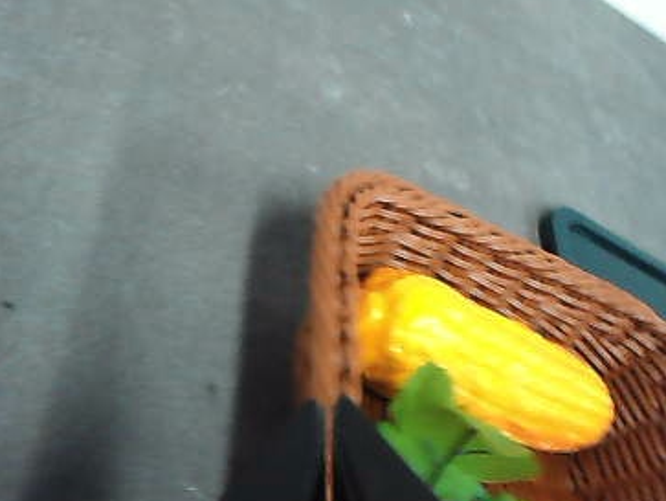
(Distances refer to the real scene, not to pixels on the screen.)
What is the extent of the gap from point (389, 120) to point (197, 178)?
149 millimetres

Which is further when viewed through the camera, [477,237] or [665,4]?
[665,4]

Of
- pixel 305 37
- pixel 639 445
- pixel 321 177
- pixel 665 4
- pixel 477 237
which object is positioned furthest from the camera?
pixel 665 4

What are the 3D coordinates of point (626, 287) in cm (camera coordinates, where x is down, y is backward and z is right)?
(2.2, -50.5, 17.7)

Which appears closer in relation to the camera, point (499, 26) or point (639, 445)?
point (639, 445)

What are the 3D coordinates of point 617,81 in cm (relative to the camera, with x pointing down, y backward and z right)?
(-14.2, -69.8, 24.0)

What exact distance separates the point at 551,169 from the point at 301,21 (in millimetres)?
192

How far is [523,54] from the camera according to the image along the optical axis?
617mm

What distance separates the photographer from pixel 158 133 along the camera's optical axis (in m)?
0.353

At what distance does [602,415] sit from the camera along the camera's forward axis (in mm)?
342

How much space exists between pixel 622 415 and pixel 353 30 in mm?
266

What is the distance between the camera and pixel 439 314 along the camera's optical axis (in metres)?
0.292

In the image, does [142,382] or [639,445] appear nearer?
[142,382]

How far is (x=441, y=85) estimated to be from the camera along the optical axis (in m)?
0.519

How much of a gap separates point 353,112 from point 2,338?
0.781 feet

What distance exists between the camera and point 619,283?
501 millimetres

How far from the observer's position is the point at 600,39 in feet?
2.407

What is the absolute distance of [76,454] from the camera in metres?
0.258

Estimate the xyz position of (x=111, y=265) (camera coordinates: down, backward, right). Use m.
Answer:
(0.005, -0.303, -0.080)

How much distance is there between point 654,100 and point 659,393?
42.8 centimetres

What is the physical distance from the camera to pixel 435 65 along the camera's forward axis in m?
0.530

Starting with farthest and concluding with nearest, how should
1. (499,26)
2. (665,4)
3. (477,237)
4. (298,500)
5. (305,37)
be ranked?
(665,4) → (499,26) → (305,37) → (477,237) → (298,500)

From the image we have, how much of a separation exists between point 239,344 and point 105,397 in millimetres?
59
